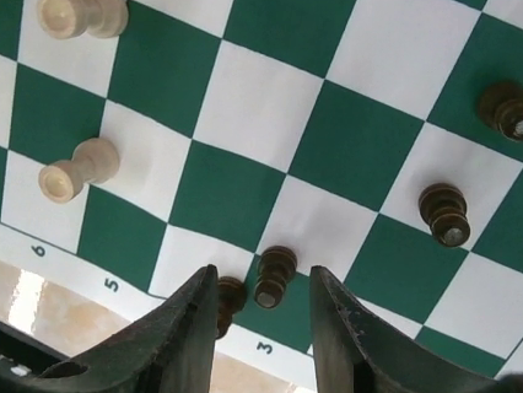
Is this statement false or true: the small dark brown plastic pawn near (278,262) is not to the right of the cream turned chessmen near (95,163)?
false
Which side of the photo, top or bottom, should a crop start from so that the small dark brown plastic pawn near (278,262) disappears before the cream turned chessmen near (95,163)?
bottom
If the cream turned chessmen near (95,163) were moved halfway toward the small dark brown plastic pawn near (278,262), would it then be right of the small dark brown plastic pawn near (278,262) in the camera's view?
no
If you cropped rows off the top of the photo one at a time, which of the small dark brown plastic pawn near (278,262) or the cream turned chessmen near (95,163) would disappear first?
the cream turned chessmen
